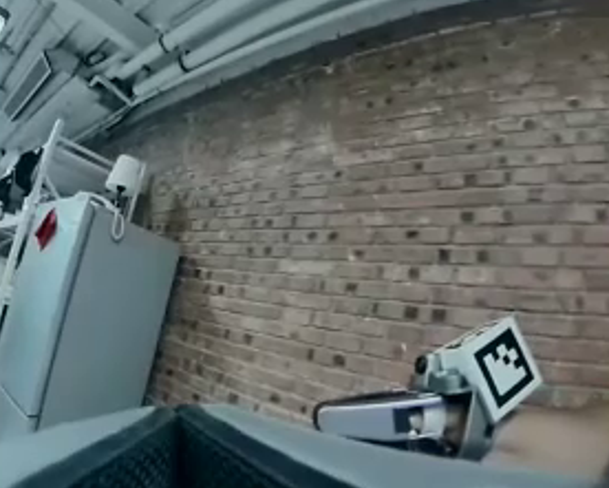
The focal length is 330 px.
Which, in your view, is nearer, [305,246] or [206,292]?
[305,246]

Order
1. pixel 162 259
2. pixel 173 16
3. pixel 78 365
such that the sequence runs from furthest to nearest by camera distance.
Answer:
pixel 173 16
pixel 162 259
pixel 78 365

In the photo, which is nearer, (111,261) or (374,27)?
(111,261)

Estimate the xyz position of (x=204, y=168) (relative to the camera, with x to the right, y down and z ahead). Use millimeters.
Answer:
(-511, -403, 1680)

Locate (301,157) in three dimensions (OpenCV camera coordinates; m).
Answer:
(-0.005, -0.360, 1.414)

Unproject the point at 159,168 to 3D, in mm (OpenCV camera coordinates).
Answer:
(-855, -473, 1868)

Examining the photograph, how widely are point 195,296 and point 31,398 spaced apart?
0.808m

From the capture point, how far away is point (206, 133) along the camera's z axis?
1.767m

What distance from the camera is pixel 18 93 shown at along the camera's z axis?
197.8 centimetres

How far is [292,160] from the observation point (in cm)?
143.1

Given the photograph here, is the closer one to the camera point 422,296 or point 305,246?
point 422,296

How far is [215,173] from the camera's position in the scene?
1.630m

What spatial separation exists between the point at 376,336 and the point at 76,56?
262.1cm

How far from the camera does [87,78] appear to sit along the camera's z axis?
73.76 inches

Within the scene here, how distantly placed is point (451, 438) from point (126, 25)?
92.41 inches

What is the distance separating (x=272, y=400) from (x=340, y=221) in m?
0.681

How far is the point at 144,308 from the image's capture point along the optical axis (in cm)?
128.4

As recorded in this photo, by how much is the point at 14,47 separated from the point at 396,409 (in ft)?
10.611

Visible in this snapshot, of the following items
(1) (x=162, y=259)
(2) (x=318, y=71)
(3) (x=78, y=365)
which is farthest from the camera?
(2) (x=318, y=71)

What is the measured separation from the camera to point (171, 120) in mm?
1994

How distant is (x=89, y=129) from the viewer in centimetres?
230.6

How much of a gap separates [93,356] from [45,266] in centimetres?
41.4

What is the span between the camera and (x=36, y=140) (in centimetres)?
260.4
